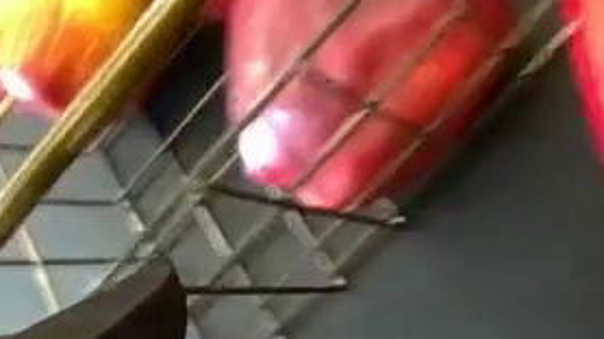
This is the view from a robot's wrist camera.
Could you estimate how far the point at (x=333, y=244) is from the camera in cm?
About 20.8cm

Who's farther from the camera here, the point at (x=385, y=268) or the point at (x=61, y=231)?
The point at (x=61, y=231)

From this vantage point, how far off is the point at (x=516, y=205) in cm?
About 17.8cm

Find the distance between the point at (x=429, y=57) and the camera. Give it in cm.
About 15.4cm

